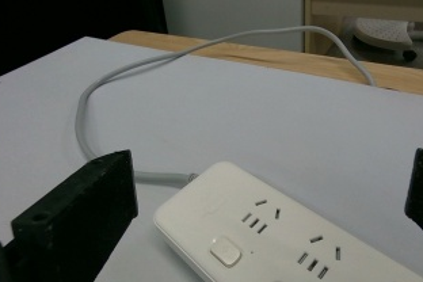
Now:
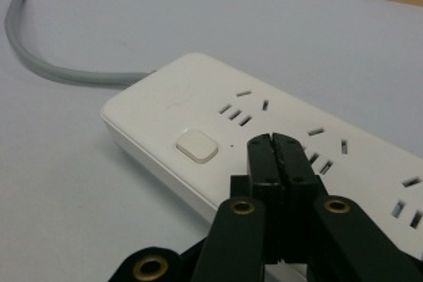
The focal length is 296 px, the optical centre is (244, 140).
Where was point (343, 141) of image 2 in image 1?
[337, 248]
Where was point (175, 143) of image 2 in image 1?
[210, 249]
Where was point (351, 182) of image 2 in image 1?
out of view
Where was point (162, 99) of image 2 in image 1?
[199, 208]
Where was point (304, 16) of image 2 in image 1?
[313, 108]
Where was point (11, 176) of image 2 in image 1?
hidden
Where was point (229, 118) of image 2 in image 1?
[250, 226]
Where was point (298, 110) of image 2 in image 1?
[303, 218]
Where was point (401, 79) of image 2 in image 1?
[396, 171]
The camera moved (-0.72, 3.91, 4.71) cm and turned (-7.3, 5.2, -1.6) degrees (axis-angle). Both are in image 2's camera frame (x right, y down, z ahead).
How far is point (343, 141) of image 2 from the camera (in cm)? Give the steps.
In image 1: (337, 248)
Lens distortion: small
Without the rotation = (337, 248) rotated by (7.3, -5.2, 1.6) degrees = (303, 207)
Disparity in y = 207 - 141 = 66 px
Pixels from centre = 207 - 140 = 67 px
Depth = (focal length * move down - pixels from centre * move ahead) / disparity = (296 * 3.91 - 67 * 4.71) / 66 = (1157.36 - 315.57) / 66 = 841.79 / 66 = 12.8 cm
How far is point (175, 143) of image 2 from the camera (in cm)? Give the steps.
In image 1: (210, 249)
Lens distortion: small
Without the rotation = (210, 249) rotated by (7.3, -5.2, 1.6) degrees = (182, 208)
Disparity in y = 208 - 143 = 65 px
Pixels from centre = 208 - 140 = 68 px
Depth = (focal length * move down - pixels from centre * move ahead) / disparity = (296 * 3.91 - 68 * 4.71) / 65 = (1157.36 - 320.28) / 65 = 837.08 / 65 = 12.9 cm
